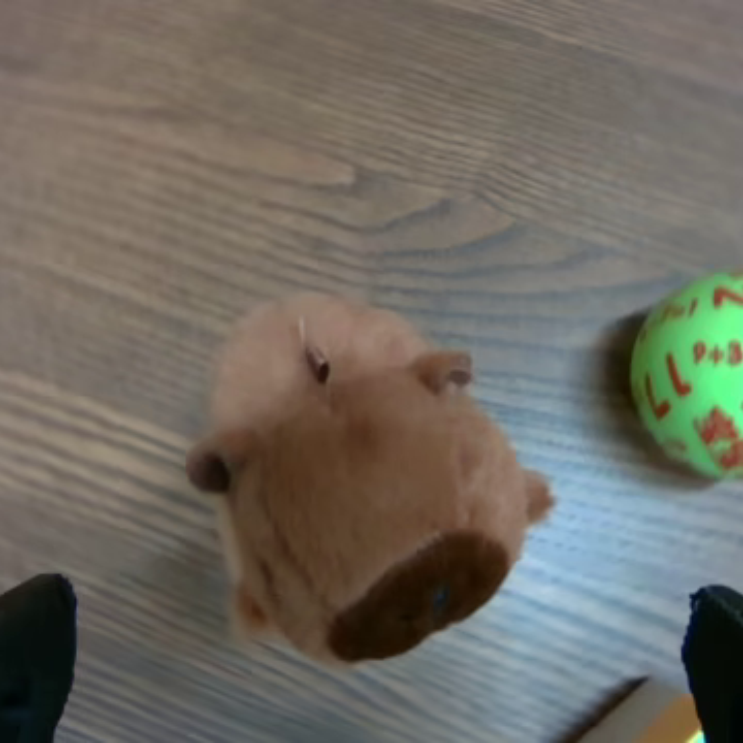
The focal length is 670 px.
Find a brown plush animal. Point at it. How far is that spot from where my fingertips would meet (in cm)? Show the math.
Where the fingertips would meet: pixel (379, 610), depth ≈ 9.5 cm
Brown plush animal: pixel (380, 504), depth ≈ 12.9 cm
Ahead = object depth − fingertip depth = 12.9 − 9.5 = 3.4 cm
Right of the fingertips ≈ 0.0 cm
Down from the fingertips ≈ -0.8 cm
Distance = √(ahead² + right² + down²) = √(3.4² + 0.0² + (-0.8)²) = 3.5 cm
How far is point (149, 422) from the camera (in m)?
0.24
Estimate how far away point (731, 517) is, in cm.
23.3
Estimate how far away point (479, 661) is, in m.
0.22
